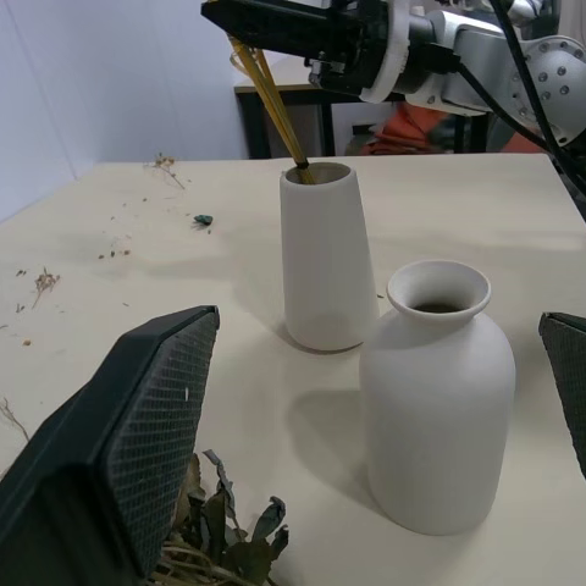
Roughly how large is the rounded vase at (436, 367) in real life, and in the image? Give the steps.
Real size ≈ 14.5 cm
Endpoints: (429, 260), (449, 534)
Size in pixels = √((449 - 429)² + (534 - 260)²) = 275 px
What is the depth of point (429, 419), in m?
0.214
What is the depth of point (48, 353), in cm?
41.1
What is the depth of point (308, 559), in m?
0.250
